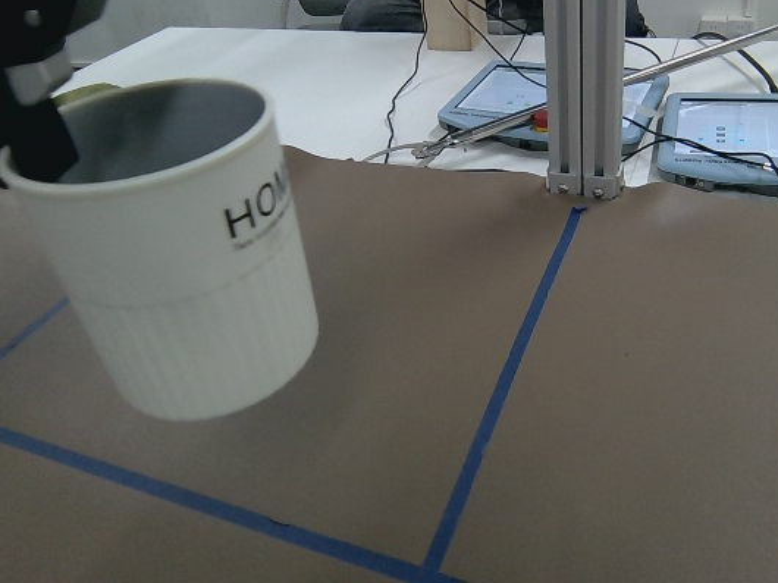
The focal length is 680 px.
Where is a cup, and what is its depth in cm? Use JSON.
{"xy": [168, 231], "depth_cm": 22.4}
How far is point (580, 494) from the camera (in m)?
0.38
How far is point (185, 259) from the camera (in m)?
0.23
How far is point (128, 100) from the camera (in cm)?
27.1
